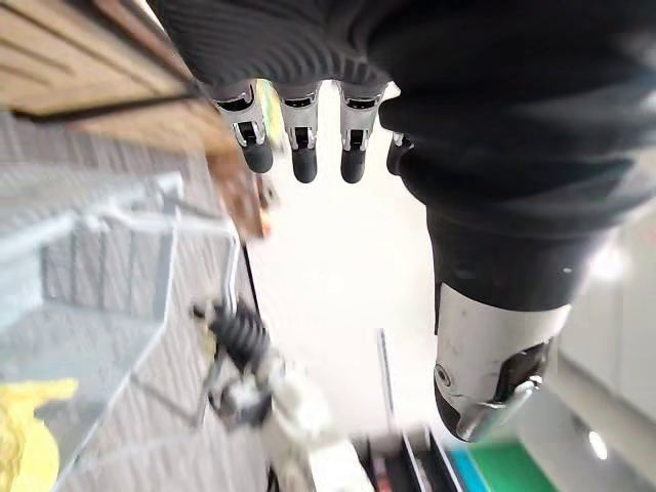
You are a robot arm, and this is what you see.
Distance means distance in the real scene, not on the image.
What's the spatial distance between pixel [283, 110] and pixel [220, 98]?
about 5.0 cm

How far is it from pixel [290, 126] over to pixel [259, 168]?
about 2.9 cm

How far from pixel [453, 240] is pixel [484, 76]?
about 3.5 cm

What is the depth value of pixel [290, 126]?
about 16.4 cm

